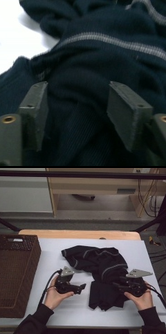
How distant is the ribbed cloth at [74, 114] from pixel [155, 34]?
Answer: 14.5 centimetres
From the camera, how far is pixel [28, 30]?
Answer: 25.3 centimetres
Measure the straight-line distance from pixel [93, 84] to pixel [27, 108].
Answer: 6.2 centimetres
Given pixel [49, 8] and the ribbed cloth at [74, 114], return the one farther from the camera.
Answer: Pixel [49, 8]
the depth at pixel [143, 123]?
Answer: 7.4 centimetres
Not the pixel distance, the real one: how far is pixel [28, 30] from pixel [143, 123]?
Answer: 24.4 centimetres
